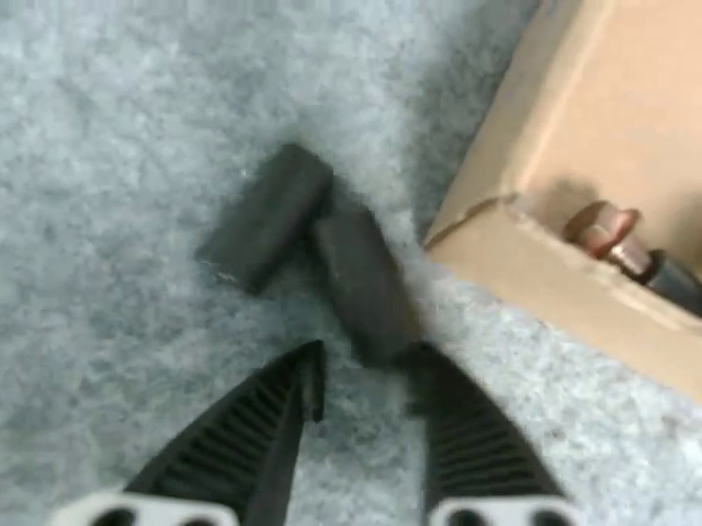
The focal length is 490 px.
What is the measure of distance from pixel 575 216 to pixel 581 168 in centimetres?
1.6

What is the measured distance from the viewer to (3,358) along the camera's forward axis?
0.111 metres

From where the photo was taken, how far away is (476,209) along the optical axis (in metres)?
0.089

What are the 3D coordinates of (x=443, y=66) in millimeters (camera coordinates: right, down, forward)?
(22, -55, 138)

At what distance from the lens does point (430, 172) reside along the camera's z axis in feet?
0.435

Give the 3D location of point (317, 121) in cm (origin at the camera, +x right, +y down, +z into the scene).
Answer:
(-1.2, -3.8, 13.0)

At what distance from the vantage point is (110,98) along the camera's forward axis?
0.124m

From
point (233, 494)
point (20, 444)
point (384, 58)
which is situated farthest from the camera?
point (384, 58)

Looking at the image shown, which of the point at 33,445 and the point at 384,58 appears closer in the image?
the point at 33,445

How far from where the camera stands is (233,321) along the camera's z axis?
0.119 metres

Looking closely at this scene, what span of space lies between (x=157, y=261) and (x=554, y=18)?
107 mm

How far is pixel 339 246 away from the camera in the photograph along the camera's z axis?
0.369 feet

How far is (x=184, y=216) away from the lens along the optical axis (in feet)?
0.399

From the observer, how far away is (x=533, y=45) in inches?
4.59

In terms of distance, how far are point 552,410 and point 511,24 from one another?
108 millimetres

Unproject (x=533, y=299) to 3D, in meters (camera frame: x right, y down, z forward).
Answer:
(0.040, 0.008, 0.116)

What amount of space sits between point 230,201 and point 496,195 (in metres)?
0.069

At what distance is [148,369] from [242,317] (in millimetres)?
24

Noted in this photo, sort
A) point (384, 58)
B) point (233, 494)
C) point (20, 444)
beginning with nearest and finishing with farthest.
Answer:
point (233, 494) → point (20, 444) → point (384, 58)

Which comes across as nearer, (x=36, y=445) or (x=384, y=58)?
(x=36, y=445)

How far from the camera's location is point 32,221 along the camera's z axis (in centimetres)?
11.7

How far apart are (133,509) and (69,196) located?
0.081 meters

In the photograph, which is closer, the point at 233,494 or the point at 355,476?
the point at 233,494
